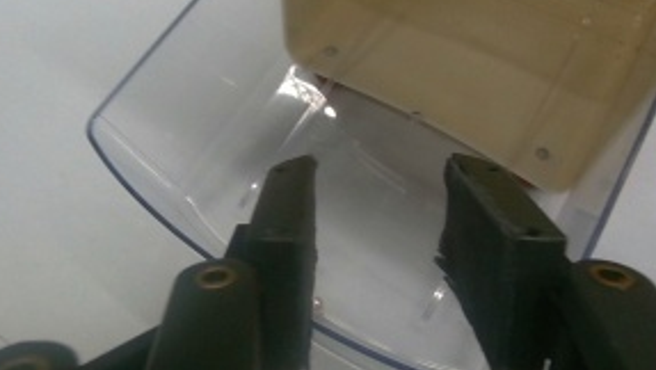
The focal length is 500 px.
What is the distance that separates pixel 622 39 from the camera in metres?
0.193

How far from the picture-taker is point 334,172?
196mm

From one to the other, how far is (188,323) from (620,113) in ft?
0.559

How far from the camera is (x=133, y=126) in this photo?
0.209 meters

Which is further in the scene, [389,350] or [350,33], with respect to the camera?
[350,33]

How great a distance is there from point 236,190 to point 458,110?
9.1cm

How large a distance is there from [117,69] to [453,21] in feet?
0.502

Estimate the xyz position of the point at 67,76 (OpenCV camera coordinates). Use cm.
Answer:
(-11.8, -4.9, 22.5)

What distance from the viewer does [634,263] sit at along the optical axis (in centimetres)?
17.7

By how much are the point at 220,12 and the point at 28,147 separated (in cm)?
9.6

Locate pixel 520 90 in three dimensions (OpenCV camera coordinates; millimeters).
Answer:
(76, -38, 195)

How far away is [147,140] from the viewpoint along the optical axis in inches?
8.09

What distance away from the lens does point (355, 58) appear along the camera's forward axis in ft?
0.676

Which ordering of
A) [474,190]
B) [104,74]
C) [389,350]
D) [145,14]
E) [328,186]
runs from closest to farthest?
1. [474,190]
2. [389,350]
3. [328,186]
4. [104,74]
5. [145,14]

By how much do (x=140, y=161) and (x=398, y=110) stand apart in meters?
0.108

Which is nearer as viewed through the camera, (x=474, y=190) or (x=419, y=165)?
(x=474, y=190)

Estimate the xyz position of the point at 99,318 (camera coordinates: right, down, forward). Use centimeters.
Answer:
(-7.6, 4.4, 16.7)

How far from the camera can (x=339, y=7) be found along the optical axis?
0.215 metres

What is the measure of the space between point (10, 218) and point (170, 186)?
2.33 inches

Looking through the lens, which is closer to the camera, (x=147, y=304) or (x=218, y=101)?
(x=147, y=304)

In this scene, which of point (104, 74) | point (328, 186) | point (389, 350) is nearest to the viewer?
point (389, 350)

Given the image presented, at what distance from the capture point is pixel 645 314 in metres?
0.062

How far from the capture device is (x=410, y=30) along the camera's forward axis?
0.697 feet
